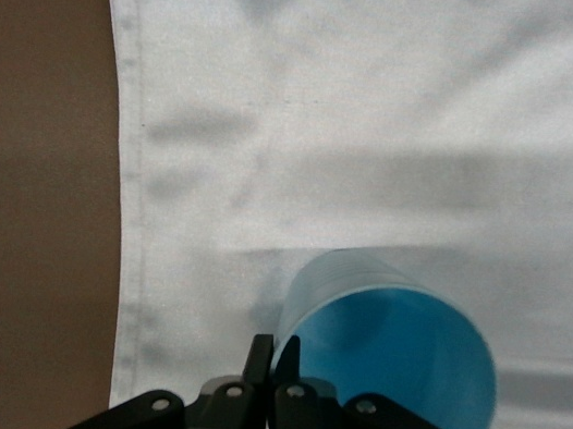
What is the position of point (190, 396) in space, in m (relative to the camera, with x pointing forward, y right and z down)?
(0.208, -0.047, 0.089)

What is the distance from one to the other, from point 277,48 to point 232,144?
49 mm

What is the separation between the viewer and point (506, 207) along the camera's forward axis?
0.208m

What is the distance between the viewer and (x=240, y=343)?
21.0 cm

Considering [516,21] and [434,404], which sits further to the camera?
[516,21]

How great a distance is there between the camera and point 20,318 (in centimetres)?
21.3

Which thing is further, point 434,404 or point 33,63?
point 33,63

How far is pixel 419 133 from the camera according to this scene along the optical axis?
0.204 metres

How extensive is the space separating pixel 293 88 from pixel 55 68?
11.2 cm

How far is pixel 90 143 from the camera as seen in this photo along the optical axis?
0.204 meters

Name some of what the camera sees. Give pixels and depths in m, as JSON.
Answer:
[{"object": "cup", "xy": [397, 366], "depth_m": 0.195}]

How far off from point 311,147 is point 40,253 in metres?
0.141

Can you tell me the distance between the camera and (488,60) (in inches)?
7.88

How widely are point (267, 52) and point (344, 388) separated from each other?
0.161 m

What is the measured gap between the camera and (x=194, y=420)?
110mm

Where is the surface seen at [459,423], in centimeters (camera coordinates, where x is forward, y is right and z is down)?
(15.3, 6.4, 7.7)

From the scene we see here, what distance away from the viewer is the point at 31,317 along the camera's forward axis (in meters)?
0.213
